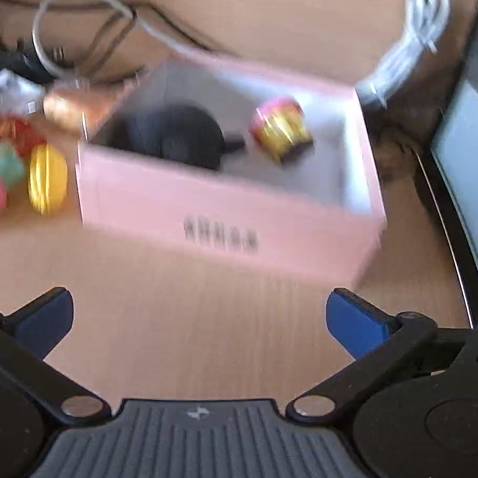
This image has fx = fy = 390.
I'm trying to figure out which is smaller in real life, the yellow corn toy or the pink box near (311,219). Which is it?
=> The yellow corn toy
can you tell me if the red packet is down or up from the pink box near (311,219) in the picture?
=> Up
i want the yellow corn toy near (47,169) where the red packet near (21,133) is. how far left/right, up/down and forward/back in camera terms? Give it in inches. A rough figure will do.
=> Left by 2 in, then up by 1 in, then forward by 2 in
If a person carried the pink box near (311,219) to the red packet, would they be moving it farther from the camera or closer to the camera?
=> Farther
